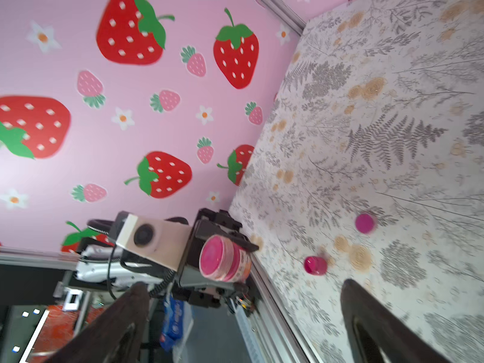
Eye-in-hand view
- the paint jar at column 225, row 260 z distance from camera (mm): 160
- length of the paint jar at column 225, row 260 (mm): 45
